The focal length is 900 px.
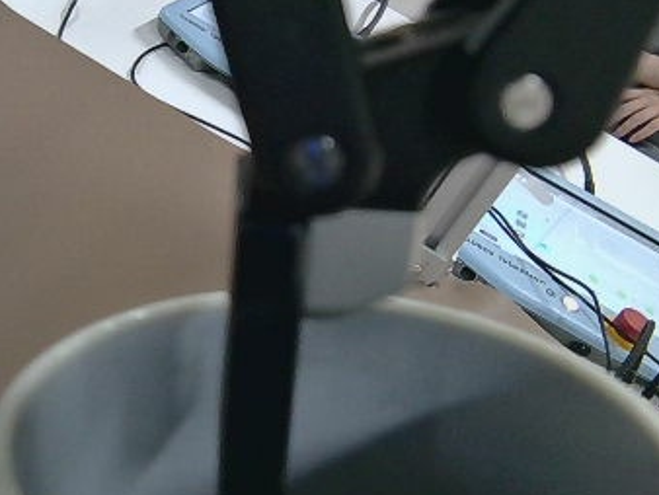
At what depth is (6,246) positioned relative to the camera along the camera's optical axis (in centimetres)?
42.3

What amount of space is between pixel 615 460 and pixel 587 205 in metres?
0.851

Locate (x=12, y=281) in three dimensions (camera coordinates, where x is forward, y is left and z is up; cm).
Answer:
(40.9, 14.8, -1.6)

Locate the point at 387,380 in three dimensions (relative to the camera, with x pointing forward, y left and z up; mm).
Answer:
(149, -9, -22)

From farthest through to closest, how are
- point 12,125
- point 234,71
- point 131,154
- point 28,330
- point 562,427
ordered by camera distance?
point 131,154 → point 12,125 → point 28,330 → point 562,427 → point 234,71

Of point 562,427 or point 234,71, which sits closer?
point 234,71

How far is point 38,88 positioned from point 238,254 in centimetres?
47.2

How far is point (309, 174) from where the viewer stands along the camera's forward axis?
91 mm

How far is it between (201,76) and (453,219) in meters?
0.390

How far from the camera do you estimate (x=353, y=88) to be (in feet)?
0.289

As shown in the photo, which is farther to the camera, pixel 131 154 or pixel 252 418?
pixel 131 154

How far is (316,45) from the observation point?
8.6cm

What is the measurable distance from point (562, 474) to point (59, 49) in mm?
510

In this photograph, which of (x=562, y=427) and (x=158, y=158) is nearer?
(x=562, y=427)

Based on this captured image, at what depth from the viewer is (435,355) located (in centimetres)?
14.6

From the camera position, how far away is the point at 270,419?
0.349 ft

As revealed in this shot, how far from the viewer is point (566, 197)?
0.939m

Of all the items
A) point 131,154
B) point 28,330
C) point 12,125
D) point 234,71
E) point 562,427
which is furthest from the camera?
point 131,154

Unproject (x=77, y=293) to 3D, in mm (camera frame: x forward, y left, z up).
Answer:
(423, 121, -22)

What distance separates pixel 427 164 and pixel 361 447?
69mm

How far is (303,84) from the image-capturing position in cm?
8.7

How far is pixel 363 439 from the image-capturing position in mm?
152

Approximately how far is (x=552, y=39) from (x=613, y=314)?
75.6 centimetres
